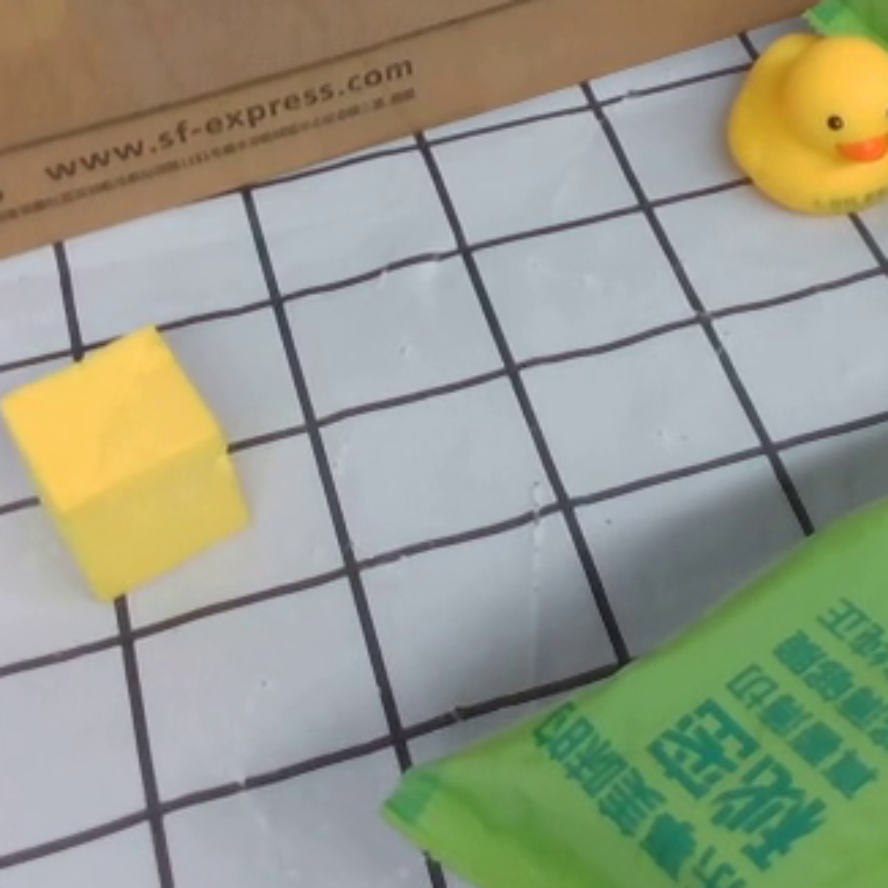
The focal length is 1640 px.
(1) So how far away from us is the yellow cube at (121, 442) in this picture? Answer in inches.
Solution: The yellow cube at (121, 442) sits about 13.1 inches away.
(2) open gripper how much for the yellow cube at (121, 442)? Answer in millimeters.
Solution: My estimate is 36 millimeters.
